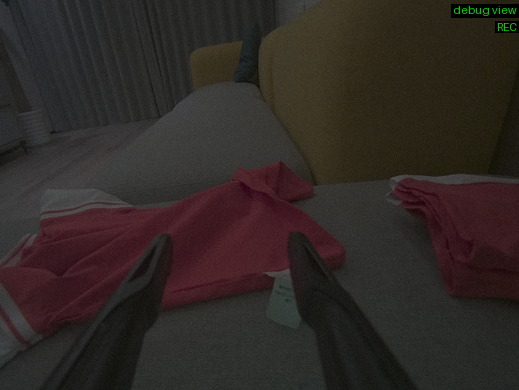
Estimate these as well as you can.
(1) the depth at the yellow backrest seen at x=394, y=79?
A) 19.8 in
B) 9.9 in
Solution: A
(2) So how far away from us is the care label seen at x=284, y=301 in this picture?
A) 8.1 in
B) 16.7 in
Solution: A
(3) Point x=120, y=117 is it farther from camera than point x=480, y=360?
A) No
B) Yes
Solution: B
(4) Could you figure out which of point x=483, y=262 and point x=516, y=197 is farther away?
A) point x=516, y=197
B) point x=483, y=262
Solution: A
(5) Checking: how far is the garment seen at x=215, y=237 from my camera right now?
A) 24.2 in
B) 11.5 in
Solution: B
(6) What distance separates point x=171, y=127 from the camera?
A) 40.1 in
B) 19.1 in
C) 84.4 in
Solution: A
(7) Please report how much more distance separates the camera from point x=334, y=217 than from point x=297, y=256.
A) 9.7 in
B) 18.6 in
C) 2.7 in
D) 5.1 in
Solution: A
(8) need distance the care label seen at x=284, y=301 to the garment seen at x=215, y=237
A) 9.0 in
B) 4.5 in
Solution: B
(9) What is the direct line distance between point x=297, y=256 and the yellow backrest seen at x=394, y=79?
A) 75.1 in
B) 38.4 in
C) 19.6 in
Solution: C
